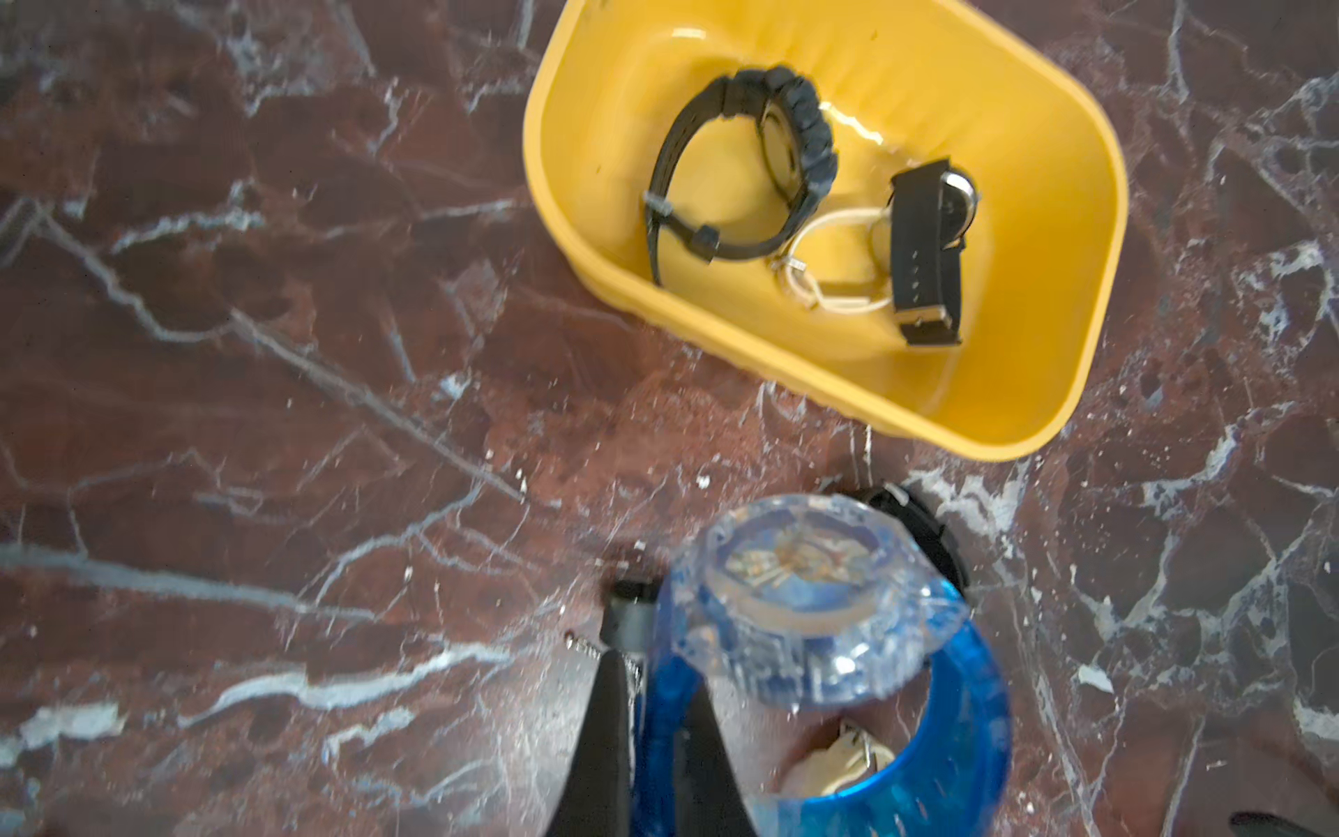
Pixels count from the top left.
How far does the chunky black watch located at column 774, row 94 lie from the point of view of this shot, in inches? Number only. 7.8
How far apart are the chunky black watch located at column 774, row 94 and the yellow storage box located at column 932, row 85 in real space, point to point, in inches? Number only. 3.4
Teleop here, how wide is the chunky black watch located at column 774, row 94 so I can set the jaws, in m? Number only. 0.080
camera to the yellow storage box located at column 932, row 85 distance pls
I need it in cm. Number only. 22.2
